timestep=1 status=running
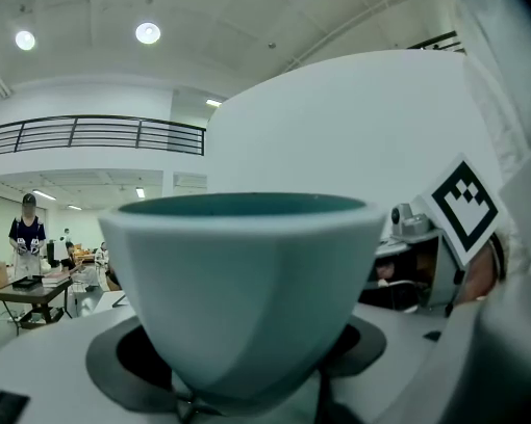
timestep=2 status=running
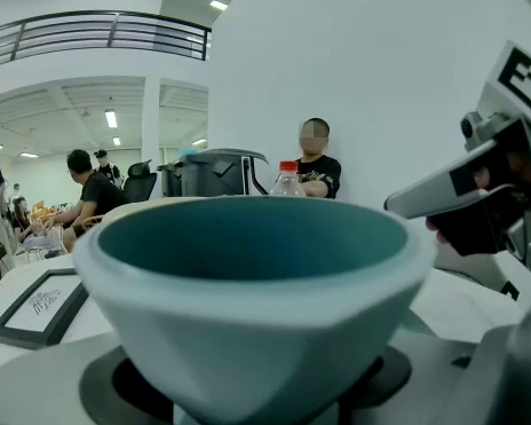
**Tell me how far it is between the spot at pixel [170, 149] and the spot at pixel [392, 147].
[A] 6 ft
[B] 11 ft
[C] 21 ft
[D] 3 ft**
[C] 21 ft

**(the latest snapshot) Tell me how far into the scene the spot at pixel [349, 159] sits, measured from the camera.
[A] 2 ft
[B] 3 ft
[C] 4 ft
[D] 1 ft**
[C] 4 ft

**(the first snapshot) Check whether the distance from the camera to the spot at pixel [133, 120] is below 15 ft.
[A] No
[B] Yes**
[B] Yes

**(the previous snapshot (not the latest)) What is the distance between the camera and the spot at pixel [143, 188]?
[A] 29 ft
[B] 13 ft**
[B] 13 ft

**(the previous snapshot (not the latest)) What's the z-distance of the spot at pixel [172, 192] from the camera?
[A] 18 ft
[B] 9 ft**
[B] 9 ft

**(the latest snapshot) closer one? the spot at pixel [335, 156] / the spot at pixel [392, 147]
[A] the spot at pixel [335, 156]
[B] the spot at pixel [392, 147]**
[B] the spot at pixel [392, 147]

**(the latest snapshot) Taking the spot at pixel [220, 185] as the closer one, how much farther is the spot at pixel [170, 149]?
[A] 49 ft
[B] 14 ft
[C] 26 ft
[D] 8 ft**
[B] 14 ft

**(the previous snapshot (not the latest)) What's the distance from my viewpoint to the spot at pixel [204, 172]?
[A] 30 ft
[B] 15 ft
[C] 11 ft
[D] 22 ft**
[C] 11 ft

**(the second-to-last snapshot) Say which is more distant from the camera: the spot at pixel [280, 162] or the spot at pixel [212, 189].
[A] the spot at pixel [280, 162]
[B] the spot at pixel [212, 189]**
[B] the spot at pixel [212, 189]

